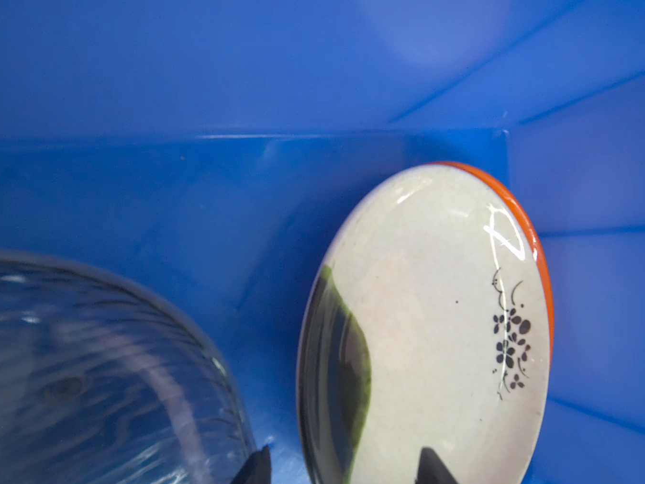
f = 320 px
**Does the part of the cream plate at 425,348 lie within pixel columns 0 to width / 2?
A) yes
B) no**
B

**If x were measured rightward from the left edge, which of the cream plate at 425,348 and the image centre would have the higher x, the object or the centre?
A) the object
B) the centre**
A

